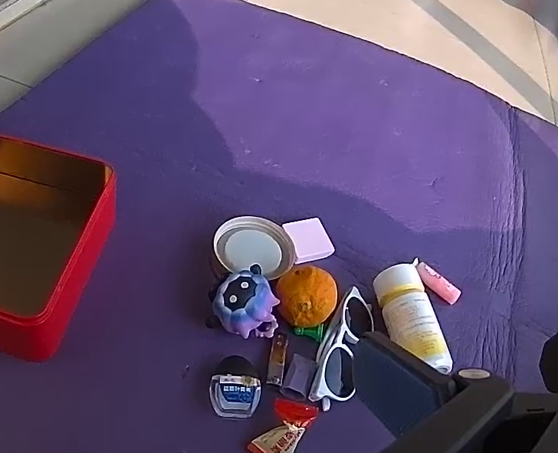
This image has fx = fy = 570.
- Estimate the real-world distance between the red candy at [280, 437] and the sunglasses at [340, 341].
A) 0.10 metres B) 0.19 metres C) 0.35 metres
- A) 0.10 metres
- camera-to-white tube at [409, 314] minus camera-to-red candy at [280, 437]?
A) 0.05 metres B) 0.08 metres
- B) 0.08 metres
- Camera-to-purple toy at [241, 301] range?
A) 0.23 metres B) 0.91 metres C) 0.45 metres D) 1.84 metres
- C) 0.45 metres
- Of the purple mat at [330, 119] and the pink stick at [439, 281], which one is farther from the camera?
A) the pink stick B) the purple mat
- B) the purple mat
- Find the distance between pixel [122, 356] and the camera.
A) 0.91 metres B) 0.44 metres
- B) 0.44 metres
- I'd like to know the distance between the pink square at [306, 238] and the purple toy at [241, 301].
A) 0.06 metres B) 0.13 metres
- B) 0.13 metres
- By what amount is the pink square at [306, 238] deeper than the sunglasses at [340, 341]?
A) 0.18 metres B) 0.38 metres C) 0.08 metres D) 0.04 metres
- C) 0.08 metres
